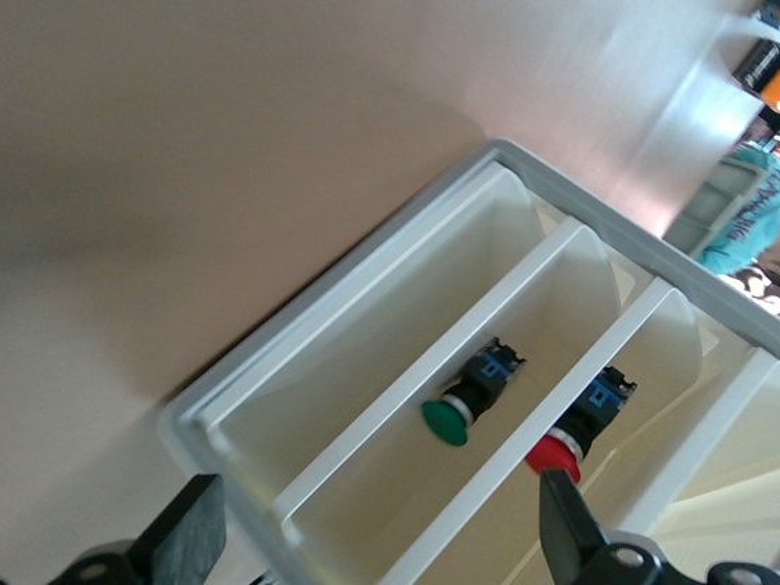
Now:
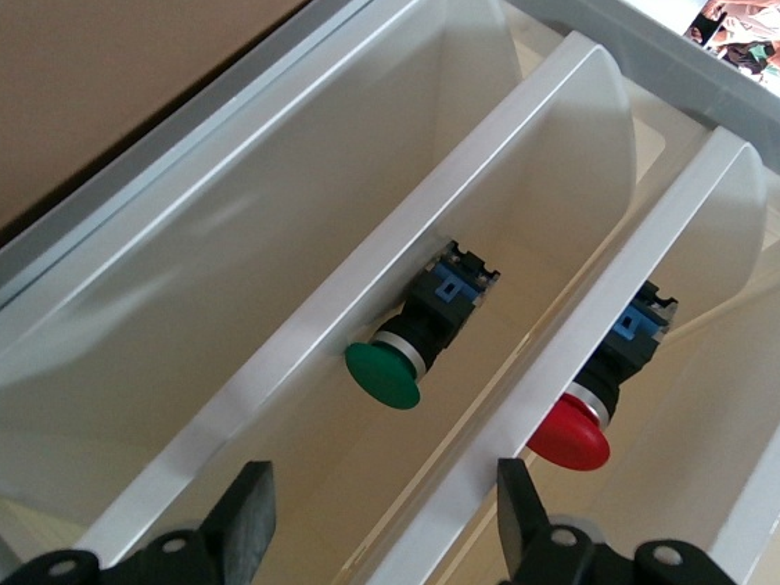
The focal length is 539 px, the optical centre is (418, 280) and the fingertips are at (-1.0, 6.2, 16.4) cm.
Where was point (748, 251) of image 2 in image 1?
[693, 355]
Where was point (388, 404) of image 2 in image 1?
[447, 442]
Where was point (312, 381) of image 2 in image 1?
[401, 424]
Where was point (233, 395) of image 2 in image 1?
[351, 433]
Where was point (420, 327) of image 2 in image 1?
[471, 393]
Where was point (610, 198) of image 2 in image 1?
[604, 311]
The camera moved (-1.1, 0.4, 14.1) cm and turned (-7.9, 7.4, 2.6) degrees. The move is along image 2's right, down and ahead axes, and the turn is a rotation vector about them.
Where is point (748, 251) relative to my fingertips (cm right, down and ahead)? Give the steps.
Same point in image 1: (693, 355)
Lens distortion: small
With the camera's turn undone = (693, 355) rotated by (7.9, -7.4, -2.6) degrees = (610, 268)
Parallax in x = 610 − 748 = -138 px
Pixels from centre = 610 − 418 = 192 px
Depth = (focal length × move right − pixels from centre × move ahead) / parallax = (539 × (-1.1) − 192 × 14.1) / (-138) = (-592.9 − 2707.2) / (-138) = -3300.1 / (-138) = 23.9 cm
Right of the camera ≈ 14.8 cm
Down from the camera ≈ -1.3 cm
From the fingertips = (right, down, depth) − fingertips = (14.8, -1.3, 23.9) − (-1.0, 6.2, 16.4) = (15.8, -7.5, 7.5) cm
Between the fingers? no
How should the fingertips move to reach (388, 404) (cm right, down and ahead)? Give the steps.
Same point in image 1: (447, 442)
Lens distortion: small
With the camera's turn undone = (447, 442) rotated by (7.9, -7.4, -2.6) degrees = (383, 364)
Parallax in y = 364 − 404 = -40 px
Pixels from centre = 364 − 280 = 84 px
Depth = (focal length × move down − pixels from centre × move ahead) / parallax = (539 × 0.4 − 84 × 14.1) / (-40) = (215.6 − 1184.4) / (-40) = -968.8 / (-40) = 24.2 cm
Right of the camera = (x − centre x) × depth / focal length = (388 − 418) × 24.2 / 539 = -1.3 cm
Down from the camera = (y − centre y) × depth / focal length = (404 − 280) × 24.2 / 539 = 5.6 cm
From the fingertips = (right, down, depth) − fingertips = (-1.3, 5.6, 24.2) − (-1.0, 6.2, 16.4) = (-0.3, -0.6, 7.8) cm
Between the fingers? no
